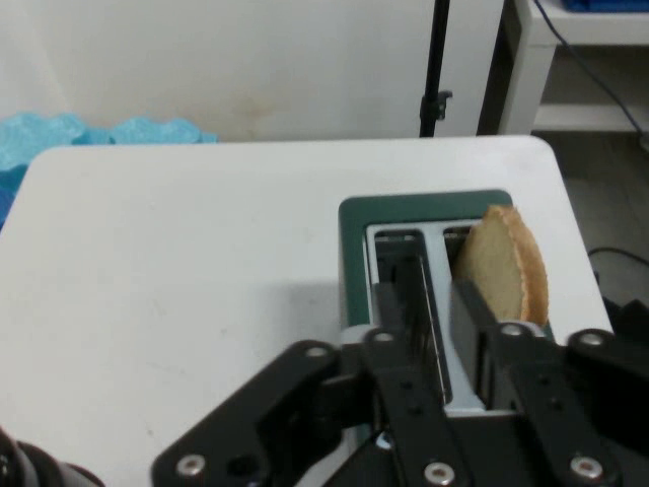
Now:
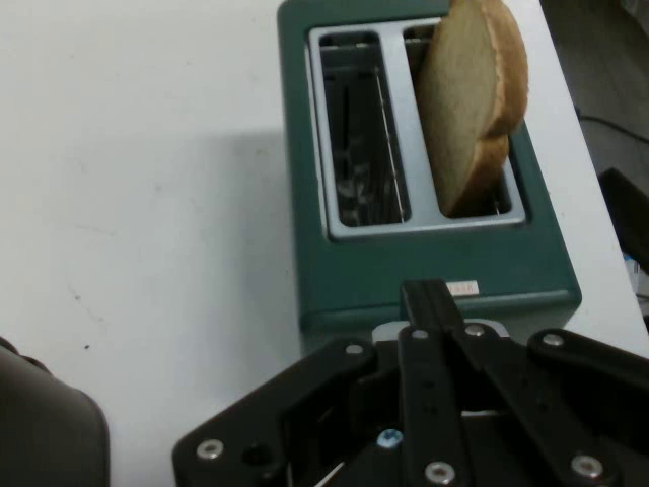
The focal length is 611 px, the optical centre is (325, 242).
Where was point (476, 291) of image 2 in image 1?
hidden
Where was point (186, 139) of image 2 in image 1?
[248, 287]
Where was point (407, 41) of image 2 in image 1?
[446, 236]
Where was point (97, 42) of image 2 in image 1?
[176, 197]
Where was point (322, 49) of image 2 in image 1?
[377, 240]
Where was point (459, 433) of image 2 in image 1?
on the gripper
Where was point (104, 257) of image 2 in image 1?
[175, 395]
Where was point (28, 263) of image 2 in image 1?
[109, 398]
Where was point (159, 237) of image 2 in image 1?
[223, 378]
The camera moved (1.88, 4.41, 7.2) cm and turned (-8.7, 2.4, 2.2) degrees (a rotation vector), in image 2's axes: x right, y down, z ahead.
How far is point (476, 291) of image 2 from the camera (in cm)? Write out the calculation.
In image 1: hidden, so can't triangulate
Depth ≈ 27.1 cm
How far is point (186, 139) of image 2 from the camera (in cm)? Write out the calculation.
In image 1: (248, 287)
Lens distortion: small
With the camera's turn undone = (248, 287) rotated by (8.7, -2.4, -2.2) degrees = (222, 197)
Parallax in y = 197 − 139 = 58 px
Pixels from centre = 197 − 242 = -45 px
Depth = (focal length × move down − pixels from centre × move ahead) ÷ parallax = (611 × 4.41 − (-45) × 7.2) ÷ 58 = (2694.51 − (-324)) ÷ 58 = 3018.51 ÷ 58 = 52.0 cm
